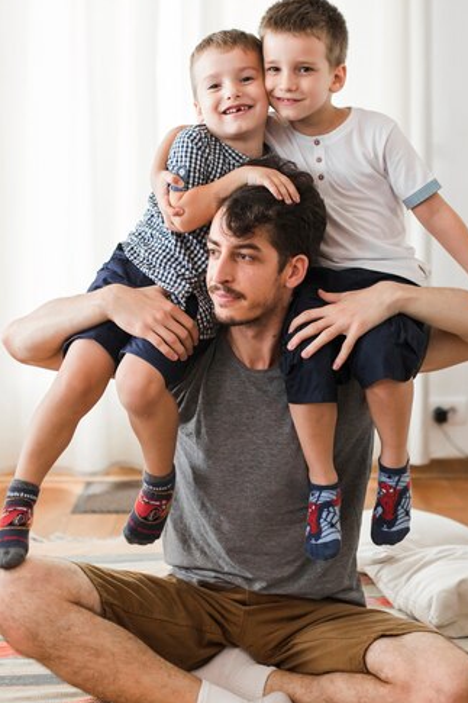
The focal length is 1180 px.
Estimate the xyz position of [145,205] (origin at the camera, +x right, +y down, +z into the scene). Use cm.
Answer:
(-33, -55, 446)

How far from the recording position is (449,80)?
4487 millimetres

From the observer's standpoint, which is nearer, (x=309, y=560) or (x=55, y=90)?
(x=309, y=560)

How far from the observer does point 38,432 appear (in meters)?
2.21

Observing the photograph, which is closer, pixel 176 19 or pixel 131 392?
pixel 131 392

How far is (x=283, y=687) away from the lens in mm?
2204

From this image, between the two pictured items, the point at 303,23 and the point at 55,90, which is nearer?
the point at 303,23

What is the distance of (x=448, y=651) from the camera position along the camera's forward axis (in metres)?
2.06

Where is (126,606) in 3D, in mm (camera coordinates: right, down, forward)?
(-205, 487, 2258)

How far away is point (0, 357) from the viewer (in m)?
4.54

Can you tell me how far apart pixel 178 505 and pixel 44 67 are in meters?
2.56

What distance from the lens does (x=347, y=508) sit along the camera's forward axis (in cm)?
233

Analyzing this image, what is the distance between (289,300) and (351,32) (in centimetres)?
247

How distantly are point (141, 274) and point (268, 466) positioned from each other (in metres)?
0.45

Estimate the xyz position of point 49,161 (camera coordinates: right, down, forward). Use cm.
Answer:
(-70, -72, 451)

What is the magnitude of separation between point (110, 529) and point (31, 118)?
5.36 ft

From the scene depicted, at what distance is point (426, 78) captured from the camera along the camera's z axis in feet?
14.5

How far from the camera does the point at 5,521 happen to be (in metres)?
2.16

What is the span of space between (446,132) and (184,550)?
262 centimetres

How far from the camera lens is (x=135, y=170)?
14.7ft

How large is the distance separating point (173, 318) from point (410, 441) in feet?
8.19
